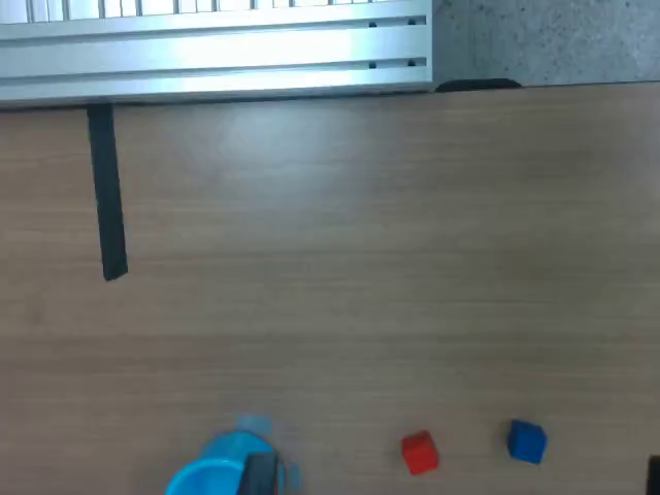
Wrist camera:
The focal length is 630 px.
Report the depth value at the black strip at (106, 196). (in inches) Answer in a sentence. From the viewpoint of this photo, the black strip at (106, 196) is 22.7 in away.
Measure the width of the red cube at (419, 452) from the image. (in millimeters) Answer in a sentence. Width-wise, the red cube at (419, 452) comes in at 30 mm.
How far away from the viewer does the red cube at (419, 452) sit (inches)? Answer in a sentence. Along the camera's viewing axis, the red cube at (419, 452) is 22.0 in out.
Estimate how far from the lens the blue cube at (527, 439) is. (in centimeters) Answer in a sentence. The estimated depth of the blue cube at (527, 439) from the camera is 54.8 cm.
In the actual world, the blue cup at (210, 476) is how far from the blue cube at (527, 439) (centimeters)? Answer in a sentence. The straight-line distance between the blue cup at (210, 476) and the blue cube at (527, 439) is 29.2 cm.
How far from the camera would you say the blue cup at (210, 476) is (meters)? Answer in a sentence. From the viewpoint of this photo, the blue cup at (210, 476) is 0.600 m away.
